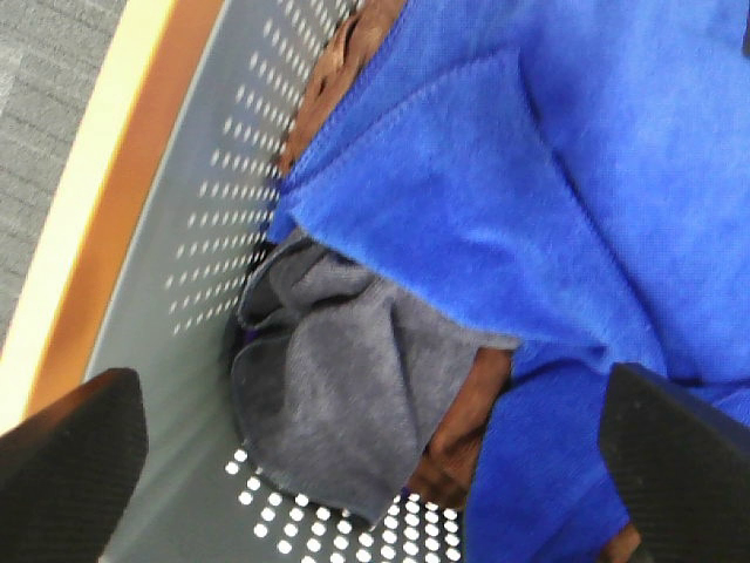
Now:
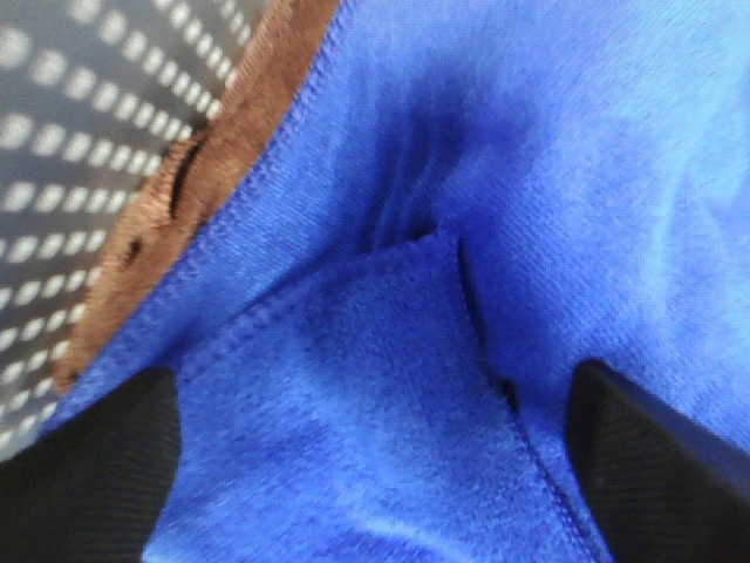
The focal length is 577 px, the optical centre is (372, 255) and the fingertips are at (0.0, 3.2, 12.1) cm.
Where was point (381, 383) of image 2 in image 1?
[474, 136]
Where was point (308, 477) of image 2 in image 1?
[431, 205]
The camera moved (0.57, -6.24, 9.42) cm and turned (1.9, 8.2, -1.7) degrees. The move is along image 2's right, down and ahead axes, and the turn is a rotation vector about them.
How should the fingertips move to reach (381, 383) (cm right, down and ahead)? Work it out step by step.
In image 1: (474, 136)
Lens distortion: small
With the camera's turn undone = (474, 136) rotated by (-1.9, -8.2, 1.7) degrees = (393, 159)
Shift in y = 159 - 383 = -224 px
Pixels from centre = 159 - 255 = -96 px
Depth = (focal length × move down - pixels from centre × move ahead) / shift = (577 × (-6.24) - (-96) × 9.42) / (-224) = (-3600.48 - (-904.32)) / (-224) = -2696.16 / (-224) = 12.0 cm
Right of the camera = (x - centre x) × depth / focal length = (381 - 372) × 12.0 / 577 = 0.2 cm
Down from the camera = (y - centre y) × depth / focal length = (383 - 255) × 12.0 / 577 = 2.7 cm
From the fingertips = (right, down, depth) - fingertips = (0.2, 2.7, 12.0) - (0.0, 3.2, 12.1) = (0.2, -0.5, -0.1) cm
Between the fingers? yes
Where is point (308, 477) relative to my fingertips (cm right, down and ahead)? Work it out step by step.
In image 1: (431, 205)
Lens distortion: small
With the camera's turn undone = (431, 205) rotated by (-1.9, -8.2, 1.7) degrees = (349, 225)
Shift in y = 225 - 477 = -252 px
Pixels from centre = 225 - 255 = -30 px
Depth = (focal length × move down - pixels from centre × move ahead) / shift = (577 × (-6.24) - (-30) × 9.42) / (-252) = (-3600.48 - (-282.6)) / (-252) = -3317.88 / (-252) = 13.2 cm
Right of the camera = (x - centre x) × depth / focal length = (308 - 372) × 13.2 / 577 = -1.5 cm
Down from the camera = (y - centre y) × depth / focal length = (477 - 255) × 13.2 / 577 = 5.1 cm
From the fingertips = (right, down, depth) - fingertips = (-1.5, 5.1, 13.2) - (0.0, 3.2, 12.1) = (-1.5, 1.9, 1.1) cm
Between the fingers? no
